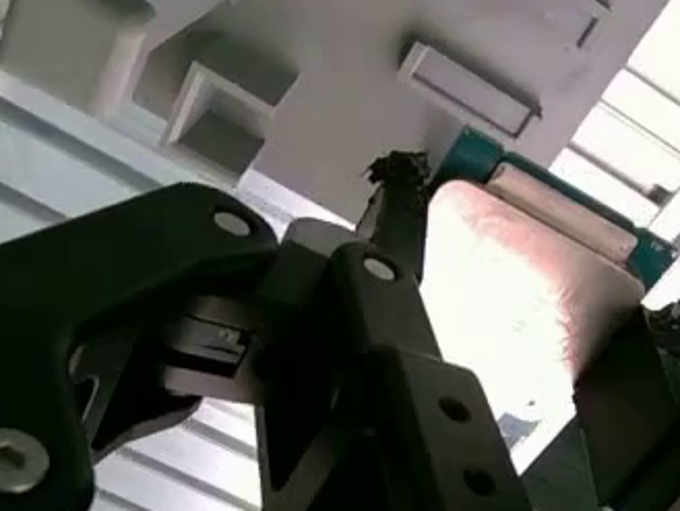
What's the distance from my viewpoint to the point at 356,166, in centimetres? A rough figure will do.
Seen from the camera, the point at 356,166 lies at a depth of 36 cm.
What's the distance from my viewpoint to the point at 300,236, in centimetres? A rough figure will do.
Seen from the camera, the point at 300,236 lies at a depth of 12 cm.
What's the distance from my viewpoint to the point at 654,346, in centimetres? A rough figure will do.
Seen from the camera, the point at 654,346 lies at a depth of 13 cm.
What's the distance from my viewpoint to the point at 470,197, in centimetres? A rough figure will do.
Seen from the camera, the point at 470,197 lies at a depth of 14 cm.
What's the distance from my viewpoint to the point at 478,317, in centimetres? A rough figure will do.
Seen from the camera, the point at 478,317 lies at a depth of 15 cm.
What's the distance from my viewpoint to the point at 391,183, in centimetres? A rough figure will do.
Seen from the camera, the point at 391,183 lies at a depth of 14 cm.
